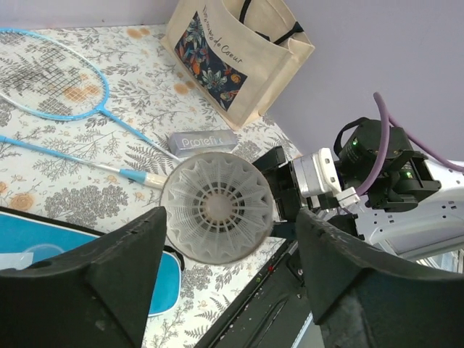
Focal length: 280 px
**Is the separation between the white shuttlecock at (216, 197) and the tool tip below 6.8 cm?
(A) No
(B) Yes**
(B) Yes

